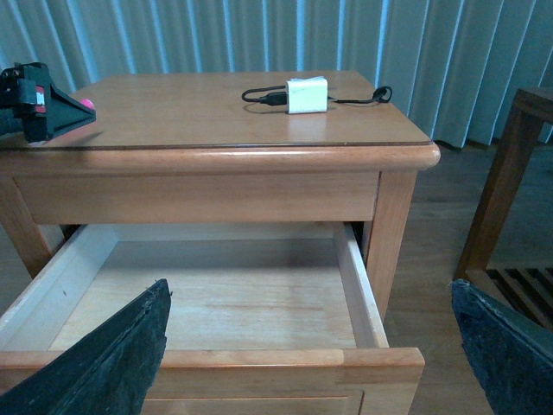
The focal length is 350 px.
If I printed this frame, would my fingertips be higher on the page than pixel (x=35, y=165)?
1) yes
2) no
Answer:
2
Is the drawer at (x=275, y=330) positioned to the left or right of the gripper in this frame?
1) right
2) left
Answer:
2
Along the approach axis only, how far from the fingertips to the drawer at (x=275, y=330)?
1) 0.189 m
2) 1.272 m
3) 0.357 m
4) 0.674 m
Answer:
1
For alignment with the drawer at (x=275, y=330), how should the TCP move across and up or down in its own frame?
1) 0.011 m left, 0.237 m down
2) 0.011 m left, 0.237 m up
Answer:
1
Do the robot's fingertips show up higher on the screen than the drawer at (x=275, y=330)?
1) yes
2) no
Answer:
1
